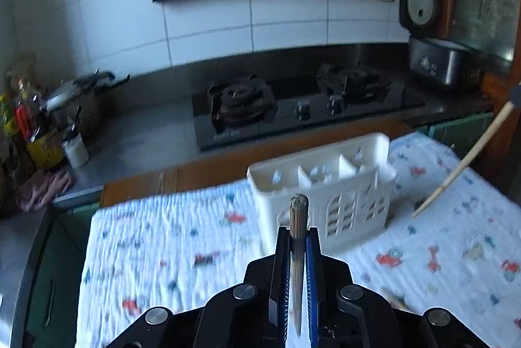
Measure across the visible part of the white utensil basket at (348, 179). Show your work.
Actual size ≈ 14.3 cm
Opposite edges: (314, 148), (339, 248)
Size in pixels = √((339 − 314)² + (248 − 148)²) = 103 px
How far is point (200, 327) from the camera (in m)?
0.061
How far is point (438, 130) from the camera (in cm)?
85.2
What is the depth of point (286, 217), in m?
0.318
